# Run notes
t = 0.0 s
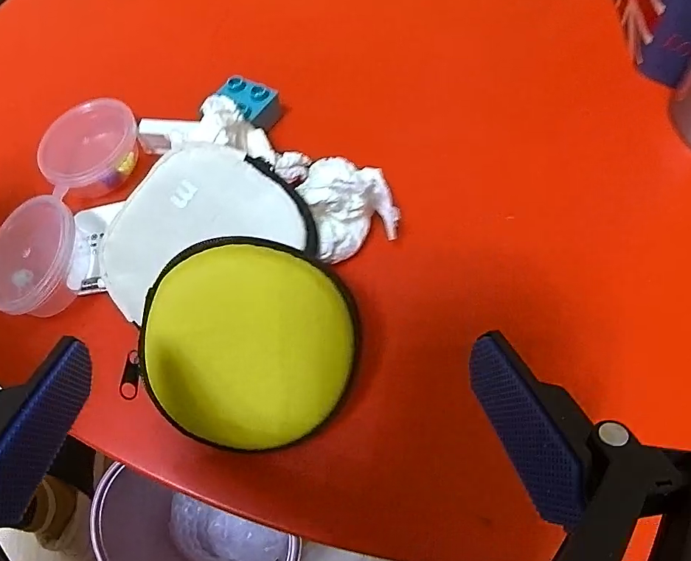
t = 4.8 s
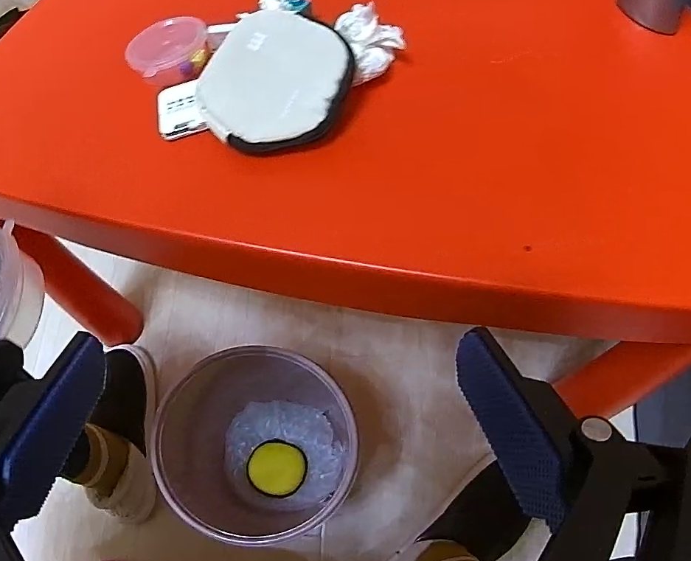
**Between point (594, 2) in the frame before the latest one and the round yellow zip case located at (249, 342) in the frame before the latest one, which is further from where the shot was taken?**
point (594, 2) in the frame before the latest one

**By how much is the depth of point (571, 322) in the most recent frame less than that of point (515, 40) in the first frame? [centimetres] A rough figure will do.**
7

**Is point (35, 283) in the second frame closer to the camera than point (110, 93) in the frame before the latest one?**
Yes

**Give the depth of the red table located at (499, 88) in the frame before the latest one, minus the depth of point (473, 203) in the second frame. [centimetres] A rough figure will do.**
4

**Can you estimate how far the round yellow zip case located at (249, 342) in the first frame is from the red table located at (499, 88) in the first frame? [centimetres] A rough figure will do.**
21

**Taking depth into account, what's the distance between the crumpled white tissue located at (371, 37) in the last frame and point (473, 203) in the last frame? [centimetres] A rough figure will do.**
12

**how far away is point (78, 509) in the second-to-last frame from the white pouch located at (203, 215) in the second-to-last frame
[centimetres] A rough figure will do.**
55

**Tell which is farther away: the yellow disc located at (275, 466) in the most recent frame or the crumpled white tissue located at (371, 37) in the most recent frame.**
yellow disc

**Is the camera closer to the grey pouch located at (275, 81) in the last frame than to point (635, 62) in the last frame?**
Yes

